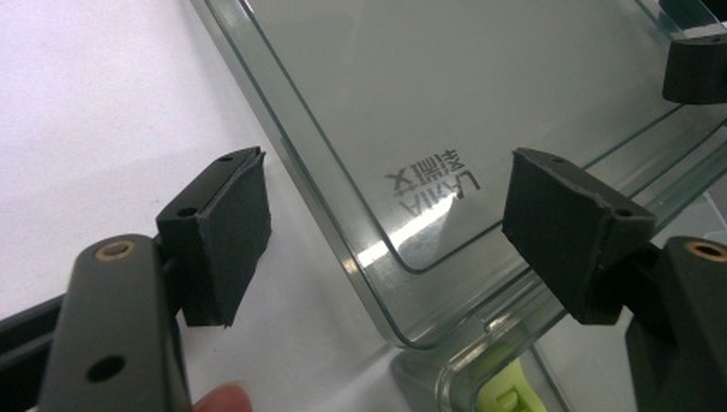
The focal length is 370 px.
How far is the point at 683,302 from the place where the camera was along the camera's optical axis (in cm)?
5.1

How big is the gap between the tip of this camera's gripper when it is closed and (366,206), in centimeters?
0.7

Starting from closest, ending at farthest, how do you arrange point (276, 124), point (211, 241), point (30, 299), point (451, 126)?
1. point (211, 241)
2. point (30, 299)
3. point (276, 124)
4. point (451, 126)

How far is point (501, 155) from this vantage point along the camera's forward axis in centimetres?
12.9

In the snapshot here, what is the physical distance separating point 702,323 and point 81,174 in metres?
0.123

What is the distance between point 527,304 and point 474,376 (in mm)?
19

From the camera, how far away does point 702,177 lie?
0.372 feet

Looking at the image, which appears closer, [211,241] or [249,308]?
[211,241]

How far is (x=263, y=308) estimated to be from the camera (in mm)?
99

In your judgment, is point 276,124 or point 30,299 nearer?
point 30,299

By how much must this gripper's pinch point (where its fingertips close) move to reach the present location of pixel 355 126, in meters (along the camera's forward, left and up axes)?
(0.009, 0.007, 0.020)

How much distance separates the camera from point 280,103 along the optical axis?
110mm

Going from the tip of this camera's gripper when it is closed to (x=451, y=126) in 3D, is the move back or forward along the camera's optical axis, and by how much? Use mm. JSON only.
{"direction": "forward", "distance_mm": 22}

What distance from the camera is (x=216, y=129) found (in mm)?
105

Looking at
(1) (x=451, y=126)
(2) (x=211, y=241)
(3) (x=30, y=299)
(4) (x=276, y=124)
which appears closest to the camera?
(2) (x=211, y=241)

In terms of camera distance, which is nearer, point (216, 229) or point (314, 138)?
point (216, 229)

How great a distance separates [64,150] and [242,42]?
2.16 inches

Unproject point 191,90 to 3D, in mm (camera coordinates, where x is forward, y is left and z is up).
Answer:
(105, 49, 33)

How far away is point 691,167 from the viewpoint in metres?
0.119

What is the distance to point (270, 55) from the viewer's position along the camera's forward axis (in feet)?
0.368

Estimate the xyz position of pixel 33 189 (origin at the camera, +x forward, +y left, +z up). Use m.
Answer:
(0.087, 0.078, 0.004)

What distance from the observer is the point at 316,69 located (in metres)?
0.117

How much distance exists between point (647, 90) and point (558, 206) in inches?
5.84

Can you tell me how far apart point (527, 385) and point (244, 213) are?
73 mm

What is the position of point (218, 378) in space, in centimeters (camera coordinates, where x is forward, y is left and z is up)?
(9.2, 3.6, -4.3)

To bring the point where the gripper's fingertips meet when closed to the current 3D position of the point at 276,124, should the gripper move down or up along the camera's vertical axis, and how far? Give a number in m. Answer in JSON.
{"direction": "up", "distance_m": 0.019}

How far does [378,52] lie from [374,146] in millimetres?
35
